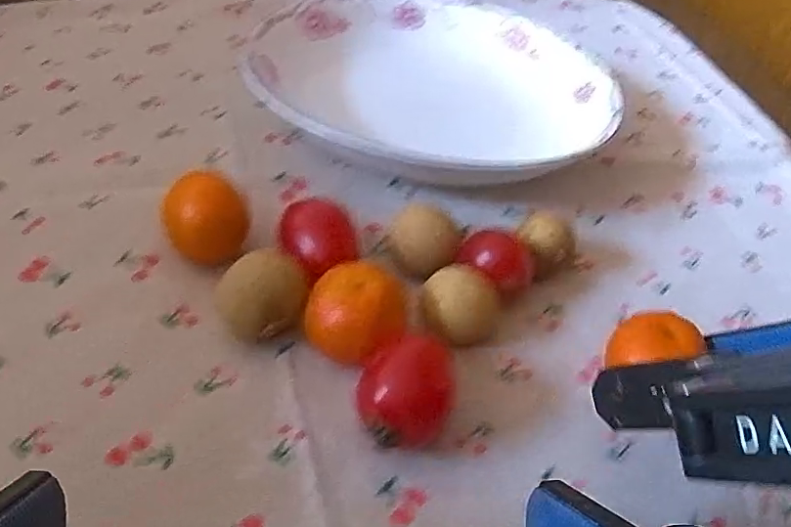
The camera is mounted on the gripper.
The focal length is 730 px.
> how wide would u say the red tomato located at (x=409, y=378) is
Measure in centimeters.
2.9 centimeters
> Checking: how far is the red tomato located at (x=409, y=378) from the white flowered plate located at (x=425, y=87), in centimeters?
21.5 centimeters
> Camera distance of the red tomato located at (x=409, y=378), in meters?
0.208 meters
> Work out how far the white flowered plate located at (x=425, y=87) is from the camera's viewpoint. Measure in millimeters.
369 millimeters
